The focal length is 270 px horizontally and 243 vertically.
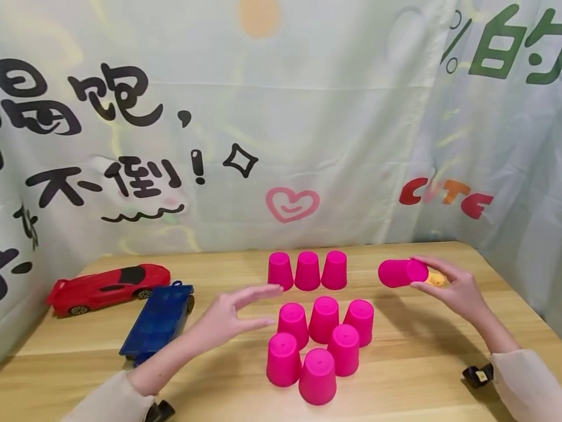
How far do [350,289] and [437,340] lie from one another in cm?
19.1

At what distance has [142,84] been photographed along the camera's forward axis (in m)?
0.474

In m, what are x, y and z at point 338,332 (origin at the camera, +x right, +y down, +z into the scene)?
(0.091, 0.212, 0.425)

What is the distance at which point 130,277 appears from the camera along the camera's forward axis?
620 millimetres

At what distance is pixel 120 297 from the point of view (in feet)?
1.992

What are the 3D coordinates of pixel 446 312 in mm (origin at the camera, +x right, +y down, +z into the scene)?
(339, 232, 528)

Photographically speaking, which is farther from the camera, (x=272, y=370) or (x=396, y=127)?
(x=396, y=127)

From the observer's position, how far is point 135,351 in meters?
0.478

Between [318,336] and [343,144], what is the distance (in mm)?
403

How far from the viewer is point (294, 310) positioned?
46.8cm

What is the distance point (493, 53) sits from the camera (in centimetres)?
45.5

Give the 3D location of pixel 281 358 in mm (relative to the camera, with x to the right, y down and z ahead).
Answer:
(3, 243, 411)

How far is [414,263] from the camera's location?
44.4cm

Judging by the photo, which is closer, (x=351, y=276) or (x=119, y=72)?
(x=119, y=72)

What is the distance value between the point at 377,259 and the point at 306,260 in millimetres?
211

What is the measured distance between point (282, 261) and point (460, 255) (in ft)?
1.500

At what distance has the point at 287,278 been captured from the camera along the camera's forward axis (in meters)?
0.609

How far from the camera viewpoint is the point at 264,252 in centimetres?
74.8

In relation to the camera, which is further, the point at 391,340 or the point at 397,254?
the point at 397,254

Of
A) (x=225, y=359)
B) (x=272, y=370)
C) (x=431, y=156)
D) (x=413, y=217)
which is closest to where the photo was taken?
(x=272, y=370)

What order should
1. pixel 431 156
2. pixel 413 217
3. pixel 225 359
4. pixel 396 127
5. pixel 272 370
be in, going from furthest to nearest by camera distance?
pixel 413 217 → pixel 431 156 → pixel 396 127 → pixel 225 359 → pixel 272 370

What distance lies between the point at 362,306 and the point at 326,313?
62mm

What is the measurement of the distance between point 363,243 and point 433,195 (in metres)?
0.224
